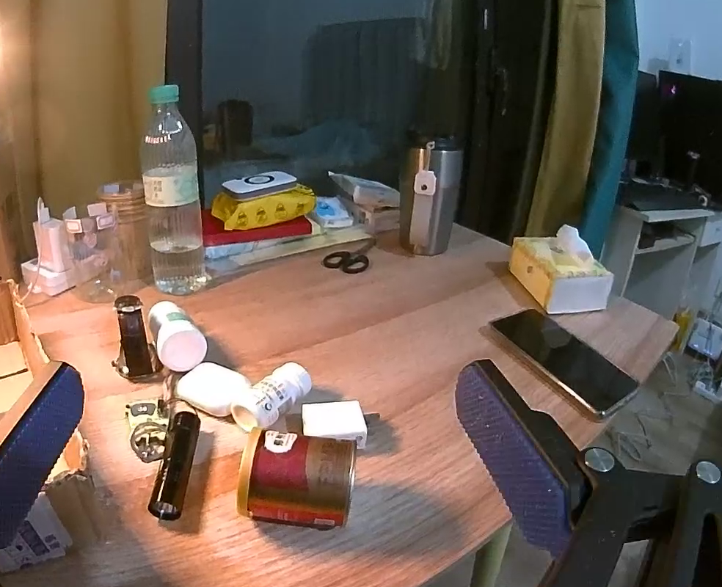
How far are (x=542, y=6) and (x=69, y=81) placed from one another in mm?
1109

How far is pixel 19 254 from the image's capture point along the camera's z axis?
0.45 m

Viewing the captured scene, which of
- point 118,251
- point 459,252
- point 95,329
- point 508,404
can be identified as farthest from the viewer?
point 459,252

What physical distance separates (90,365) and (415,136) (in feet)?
1.52

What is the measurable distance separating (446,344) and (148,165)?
0.35 meters

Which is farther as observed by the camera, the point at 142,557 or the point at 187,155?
the point at 187,155

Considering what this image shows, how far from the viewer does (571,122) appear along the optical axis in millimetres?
1001

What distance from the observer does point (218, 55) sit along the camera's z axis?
0.63 metres

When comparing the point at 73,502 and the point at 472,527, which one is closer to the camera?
the point at 73,502

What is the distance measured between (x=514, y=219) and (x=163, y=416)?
109.4cm

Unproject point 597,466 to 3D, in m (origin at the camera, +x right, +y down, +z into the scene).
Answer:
(0.047, 0.034, 0.074)

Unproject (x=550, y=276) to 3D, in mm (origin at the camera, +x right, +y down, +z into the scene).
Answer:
(212, -12, 472)

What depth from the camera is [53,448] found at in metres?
0.08

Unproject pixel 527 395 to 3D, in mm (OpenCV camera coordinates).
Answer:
(145, 89, 367)

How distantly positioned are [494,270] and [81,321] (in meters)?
0.50

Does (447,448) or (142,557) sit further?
(447,448)

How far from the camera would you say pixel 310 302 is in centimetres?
49.0

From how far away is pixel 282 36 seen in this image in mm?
713

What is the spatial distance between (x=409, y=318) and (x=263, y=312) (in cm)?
15.2

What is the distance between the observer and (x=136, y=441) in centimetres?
27.7

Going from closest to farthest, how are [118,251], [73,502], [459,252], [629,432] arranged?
[73,502] < [118,251] < [459,252] < [629,432]

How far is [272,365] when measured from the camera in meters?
0.39

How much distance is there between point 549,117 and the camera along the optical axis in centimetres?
104.7
